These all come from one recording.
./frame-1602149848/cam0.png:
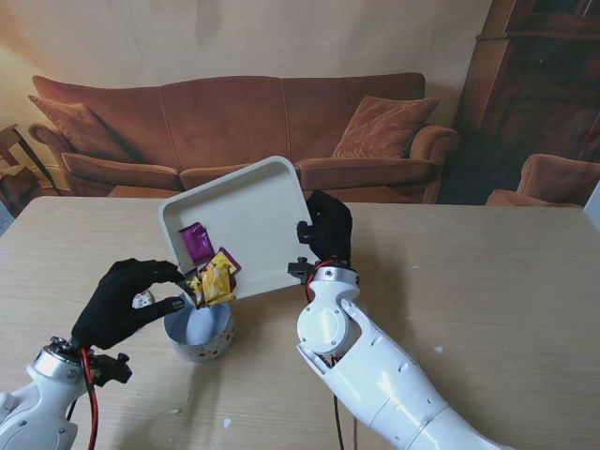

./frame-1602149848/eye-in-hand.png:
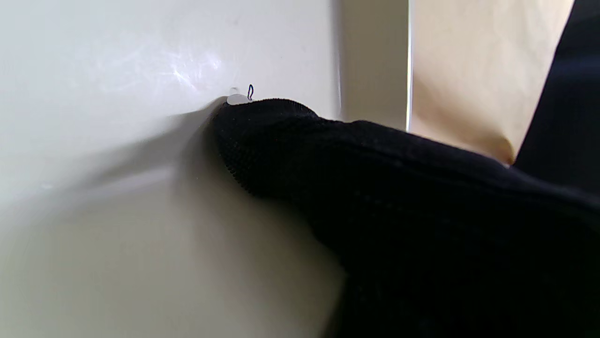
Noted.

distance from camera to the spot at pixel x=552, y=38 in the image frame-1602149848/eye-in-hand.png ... 683 mm
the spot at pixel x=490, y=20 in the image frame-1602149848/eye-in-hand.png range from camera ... 629 mm
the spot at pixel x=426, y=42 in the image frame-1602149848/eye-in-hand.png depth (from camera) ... 612 mm
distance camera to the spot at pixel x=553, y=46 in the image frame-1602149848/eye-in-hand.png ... 688 mm
